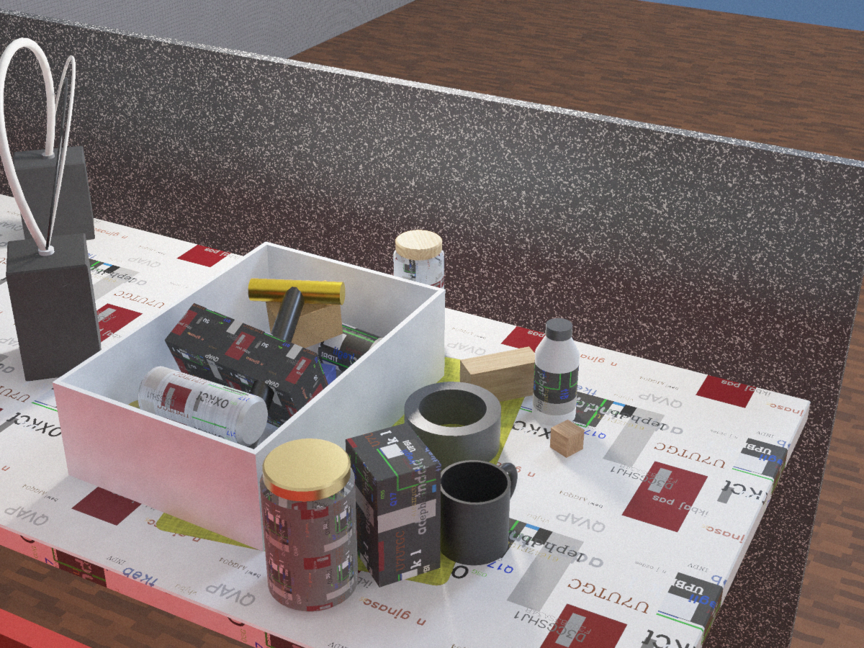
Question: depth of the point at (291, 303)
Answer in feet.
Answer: 4.7 feet

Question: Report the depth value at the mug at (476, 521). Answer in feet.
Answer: 4.0 feet

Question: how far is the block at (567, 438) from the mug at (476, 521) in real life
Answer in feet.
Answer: 0.7 feet

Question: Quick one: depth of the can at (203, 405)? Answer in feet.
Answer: 4.2 feet

